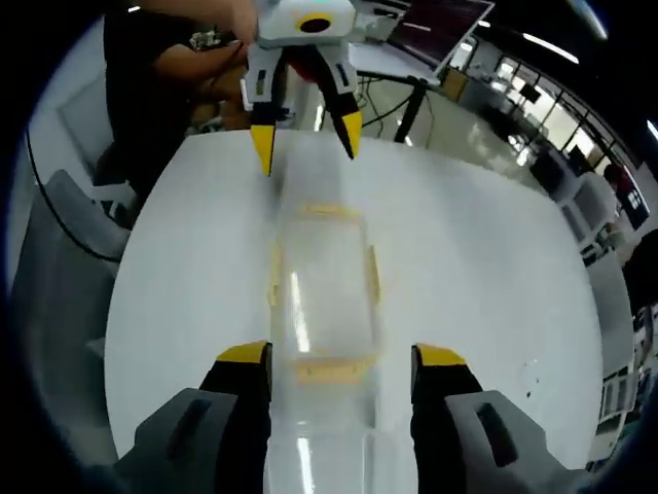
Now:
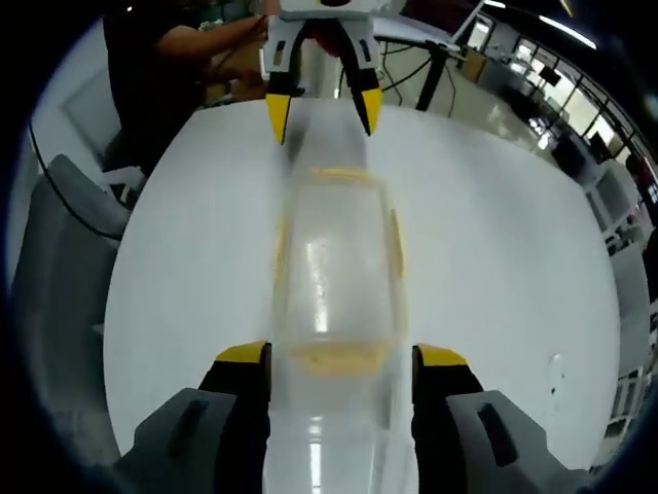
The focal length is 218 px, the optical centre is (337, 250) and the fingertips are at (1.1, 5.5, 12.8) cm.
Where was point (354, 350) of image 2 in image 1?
[340, 363]
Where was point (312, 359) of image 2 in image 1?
[304, 371]
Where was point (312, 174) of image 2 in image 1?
[299, 211]
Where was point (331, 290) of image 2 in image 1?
[318, 313]
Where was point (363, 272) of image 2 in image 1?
[345, 298]
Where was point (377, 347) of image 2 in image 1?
[360, 361]
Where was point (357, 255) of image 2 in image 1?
[340, 284]
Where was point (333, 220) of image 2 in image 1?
[319, 254]
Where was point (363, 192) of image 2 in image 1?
[346, 229]
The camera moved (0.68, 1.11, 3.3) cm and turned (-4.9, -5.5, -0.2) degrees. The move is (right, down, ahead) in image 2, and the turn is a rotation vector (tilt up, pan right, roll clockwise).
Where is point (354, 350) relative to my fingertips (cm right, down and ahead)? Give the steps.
In image 1: (340, 363)
Lens distortion: small
With the camera's turn undone = (340, 363) rotated by (4.9, 5.5, 0.2) degrees = (360, 341)
Shift in y = 341 − 350 = -9 px, too small to triangulate
Depth ≈ 16.0 cm
Right of the camera ≈ 1.3 cm
Down from the camera ≈ 7.9 cm
From the fingertips = (right, down, depth) − fingertips = (1.3, 7.9, 16.0) − (1.1, 5.5, 12.8) = (0.2, 2.4, 3.2) cm
Would closing now pinch that exact spot? no
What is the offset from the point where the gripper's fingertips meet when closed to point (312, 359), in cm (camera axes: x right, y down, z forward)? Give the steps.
In image 1: (304, 371)
Lens distortion: too large to triangulate
Depth ≈ 15.6 cm
Right of the camera ≈ -2.0 cm
Down from the camera ≈ 8.6 cm
From the fingertips = (right, down, depth) − fingertips = (-2.0, 8.6, 15.6) − (1.1, 5.5, 12.8) = (-3.1, 3.1, 2.8) cm
Would closing now pinch that exact spot? no
